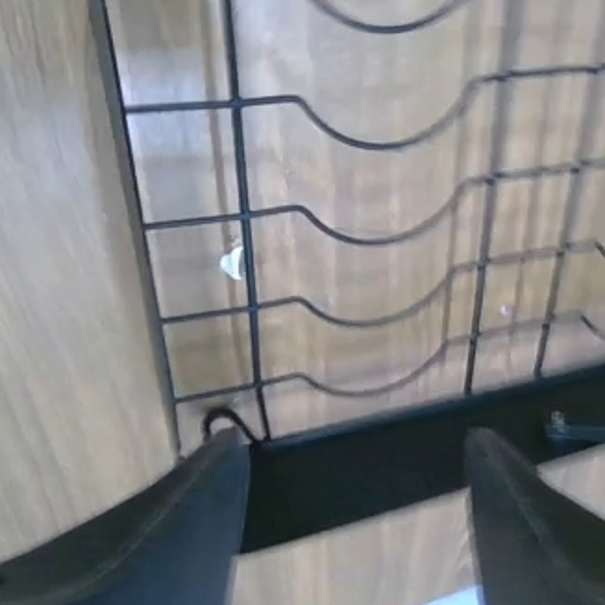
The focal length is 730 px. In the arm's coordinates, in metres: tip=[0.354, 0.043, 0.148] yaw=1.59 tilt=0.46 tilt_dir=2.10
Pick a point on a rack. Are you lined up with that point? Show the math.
Rack: pixel (319, 480)
Where the gripper would land: (209, 192)
Error right in the picture ≈ 0.017 m
Error up in the picture ≈ -0.105 m
Picture right, in the arm's axes = (cos(yaw), sin(yaw)) = (cos(1.59), sin(1.59)) = (-0.019, 1.000)
Picture up, in the arm's axes = (-sin(yaw), cos(yaw)) = (-1.000, -0.019)
Move = error right · picture right + error up · picture up = 0.017 · (-0.019, 1.000) + (-0.105) · (-1.000, -0.019) = (0.105, 0.019) m
New position = tip + move = (0.354, 0.043) + (0.105, 0.019) = (0.459, 0.062) m
Length of the move = √(0.105² + 0.019²) = 0.107 m
Lined up (within 0.02 m)? 0.107 ≥ 0.02, so no
